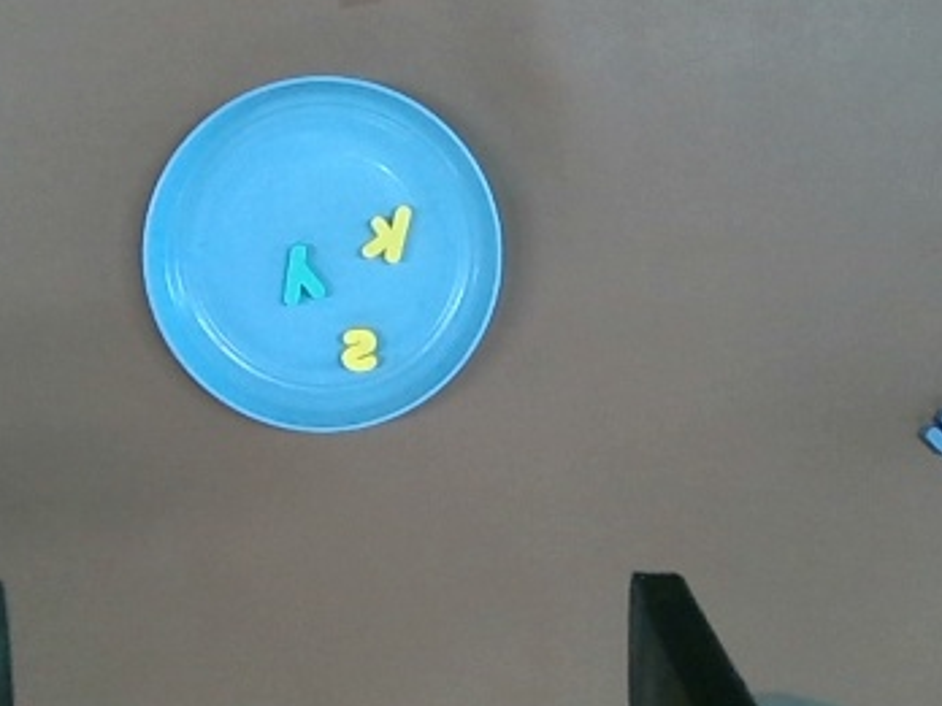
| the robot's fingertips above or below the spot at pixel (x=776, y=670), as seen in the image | Above. |
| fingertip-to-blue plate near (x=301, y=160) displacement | 1.6 in to the left, 1.8 in up, 17.2 in forward. |
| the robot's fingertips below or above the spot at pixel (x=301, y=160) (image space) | Below. |
